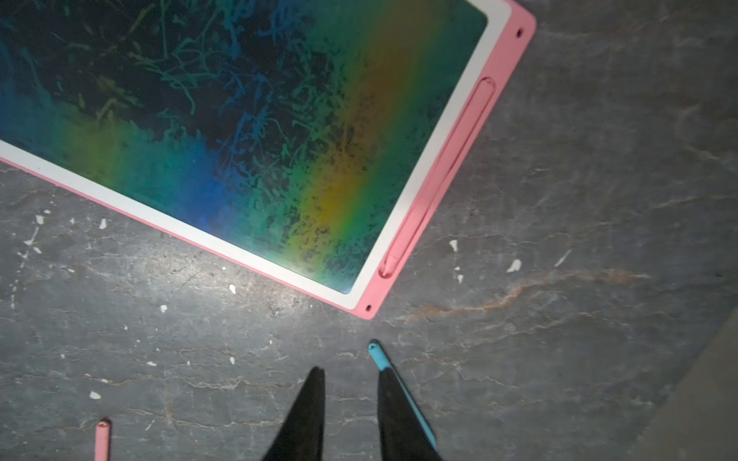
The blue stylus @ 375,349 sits 10 cm from the gripper's fingertips.
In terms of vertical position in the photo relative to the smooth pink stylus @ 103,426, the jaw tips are further up.
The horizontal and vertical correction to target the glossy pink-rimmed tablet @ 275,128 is 5 cm to the left and 7 cm up.
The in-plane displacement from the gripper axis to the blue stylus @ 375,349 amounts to 1 cm to the right and 7 cm down.
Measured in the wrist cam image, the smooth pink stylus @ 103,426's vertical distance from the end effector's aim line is 13 cm down.
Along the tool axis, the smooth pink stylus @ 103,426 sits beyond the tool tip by 5 cm.
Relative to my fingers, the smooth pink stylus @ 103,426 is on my left.
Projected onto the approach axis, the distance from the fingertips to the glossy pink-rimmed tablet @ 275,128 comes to 9 cm.
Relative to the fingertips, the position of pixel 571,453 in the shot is lower.
